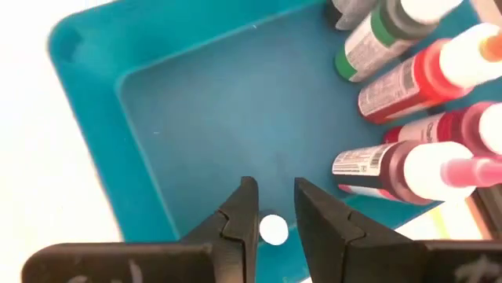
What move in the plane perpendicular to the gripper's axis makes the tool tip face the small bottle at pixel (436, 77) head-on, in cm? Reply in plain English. Aiming the tool tip at the small bottle at pixel (436, 77) without moving forward requires 9.4 centimeters right and 4.0 centimeters up.
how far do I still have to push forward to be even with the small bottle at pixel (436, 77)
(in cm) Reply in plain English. For the fingertips to be even with the small bottle at pixel (436, 77), the arm must advance 5.2 centimeters.
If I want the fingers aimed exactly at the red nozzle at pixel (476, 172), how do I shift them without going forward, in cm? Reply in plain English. The planar move that aligns the end effector with the red nozzle at pixel (476, 172) is 8.2 centimeters right and 0.8 centimeters up.
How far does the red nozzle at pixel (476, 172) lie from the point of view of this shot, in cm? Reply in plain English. The red nozzle at pixel (476, 172) sits 10.4 centimeters from the camera.
